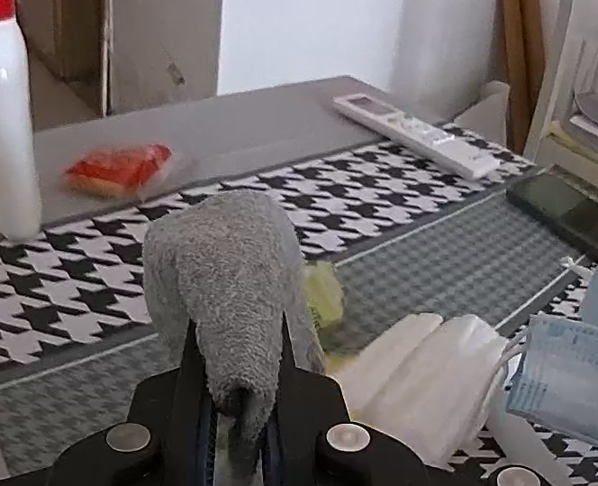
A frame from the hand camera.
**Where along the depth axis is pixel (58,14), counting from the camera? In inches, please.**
I'd say 96.8 in.

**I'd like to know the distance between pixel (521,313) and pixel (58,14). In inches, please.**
~109.4 in

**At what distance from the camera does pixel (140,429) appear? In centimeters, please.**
Close to 7.9 cm.

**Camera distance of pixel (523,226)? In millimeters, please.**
445 mm or so.

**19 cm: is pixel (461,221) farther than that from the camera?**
Yes

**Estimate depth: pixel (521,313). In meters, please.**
Maybe 0.353 m.

